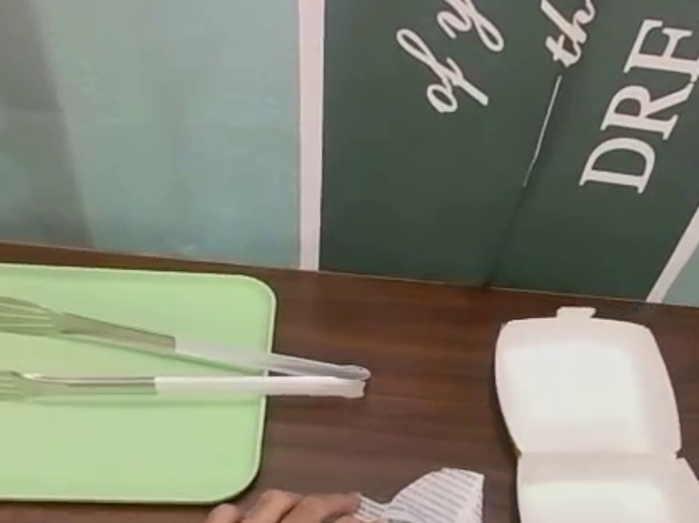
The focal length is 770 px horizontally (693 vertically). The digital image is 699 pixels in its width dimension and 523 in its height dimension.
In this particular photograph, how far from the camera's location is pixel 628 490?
471mm

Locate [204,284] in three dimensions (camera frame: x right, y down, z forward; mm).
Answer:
(-110, 21, 599)

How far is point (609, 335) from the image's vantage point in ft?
1.84

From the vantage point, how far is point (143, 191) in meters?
0.62

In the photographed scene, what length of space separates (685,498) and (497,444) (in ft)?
0.43

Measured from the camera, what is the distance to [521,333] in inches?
21.94

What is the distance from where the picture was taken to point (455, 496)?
17.96 inches

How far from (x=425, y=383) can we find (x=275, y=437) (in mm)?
123

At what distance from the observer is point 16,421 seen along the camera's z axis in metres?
0.50

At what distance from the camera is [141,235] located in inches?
25.74

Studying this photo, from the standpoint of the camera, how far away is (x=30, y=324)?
56.4 centimetres

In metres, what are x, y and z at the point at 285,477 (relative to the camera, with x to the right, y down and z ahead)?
(-0.043, 0.160, 0.500)

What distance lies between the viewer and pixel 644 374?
54.1 cm

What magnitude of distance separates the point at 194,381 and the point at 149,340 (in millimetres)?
58

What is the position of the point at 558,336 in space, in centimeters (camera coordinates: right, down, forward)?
(15.5, 6.0, 55.8)
